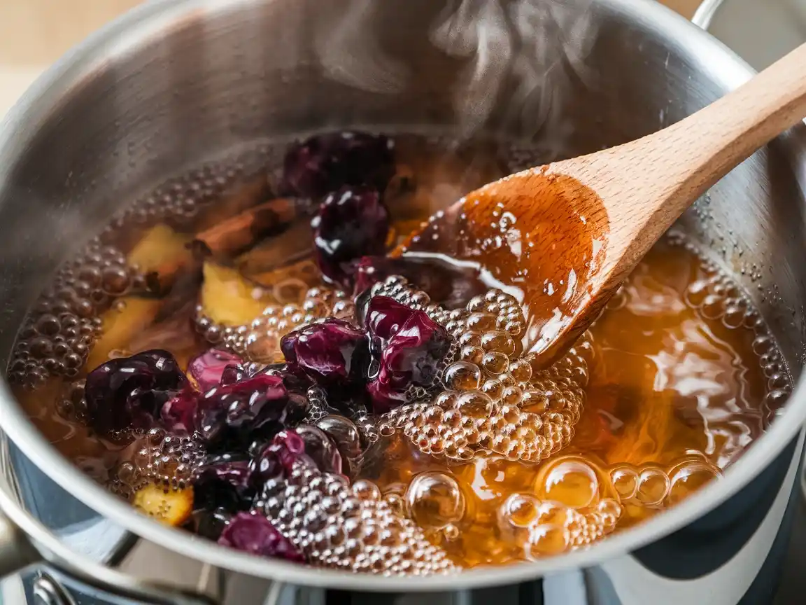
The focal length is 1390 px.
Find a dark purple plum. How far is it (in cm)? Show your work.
Pixel: (338, 163)
Endpoints: (283, 171), (393, 154)
Span in pixels = sqrt((393 - 283)^2 + (171 - 154)^2) = 111 px
Physical span: about 3.3 cm
Depth = focal length * physical span / span in pixels = 1390 * 3.3 / 111 = 41.3 cm
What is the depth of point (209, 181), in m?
0.41
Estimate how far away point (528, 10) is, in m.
0.39
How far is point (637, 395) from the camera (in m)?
0.36
